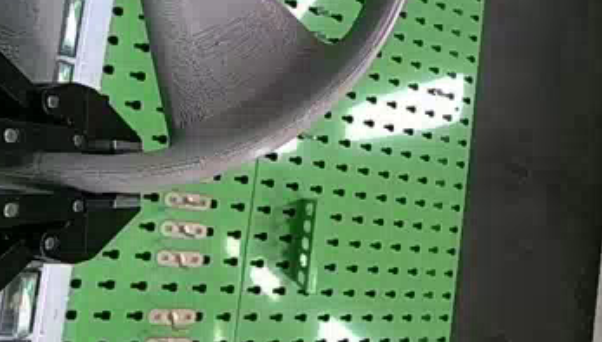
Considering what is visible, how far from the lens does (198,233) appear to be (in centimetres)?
64.9

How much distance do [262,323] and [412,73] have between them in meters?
0.60

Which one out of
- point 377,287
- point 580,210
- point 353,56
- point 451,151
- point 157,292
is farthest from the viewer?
point 580,210

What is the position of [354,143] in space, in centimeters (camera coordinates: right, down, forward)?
(10.8, -5.6, 76.4)

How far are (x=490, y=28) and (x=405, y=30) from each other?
30.7cm

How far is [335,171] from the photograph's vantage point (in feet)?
2.45

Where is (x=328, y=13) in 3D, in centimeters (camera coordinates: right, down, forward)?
(5.5, -31.4, 74.7)

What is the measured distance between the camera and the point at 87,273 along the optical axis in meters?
0.59

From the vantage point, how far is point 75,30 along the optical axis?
45.0 cm

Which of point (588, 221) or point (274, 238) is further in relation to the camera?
point (588, 221)

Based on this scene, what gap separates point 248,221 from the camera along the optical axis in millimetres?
683

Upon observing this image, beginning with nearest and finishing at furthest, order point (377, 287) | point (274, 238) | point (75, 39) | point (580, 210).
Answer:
point (75, 39)
point (274, 238)
point (377, 287)
point (580, 210)

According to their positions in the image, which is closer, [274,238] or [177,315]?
[177,315]

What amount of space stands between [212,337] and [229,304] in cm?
6.3

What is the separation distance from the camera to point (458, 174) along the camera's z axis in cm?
85.9

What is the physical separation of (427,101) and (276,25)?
2.403ft

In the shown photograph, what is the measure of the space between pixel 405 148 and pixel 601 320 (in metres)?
0.93

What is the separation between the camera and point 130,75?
62.5cm

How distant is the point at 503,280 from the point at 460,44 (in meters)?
0.62

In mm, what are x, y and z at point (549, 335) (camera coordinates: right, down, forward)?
(696, 463, 1055)

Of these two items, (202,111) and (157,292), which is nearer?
(202,111)

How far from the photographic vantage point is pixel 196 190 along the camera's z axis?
65.0 centimetres

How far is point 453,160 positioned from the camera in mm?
854
